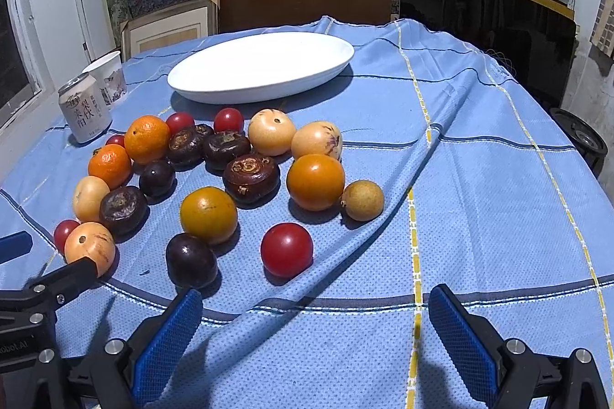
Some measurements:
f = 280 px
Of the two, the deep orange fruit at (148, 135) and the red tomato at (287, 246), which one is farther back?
deep orange fruit
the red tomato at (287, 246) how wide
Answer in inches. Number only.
1.1
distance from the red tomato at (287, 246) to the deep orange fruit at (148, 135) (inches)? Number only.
6.7
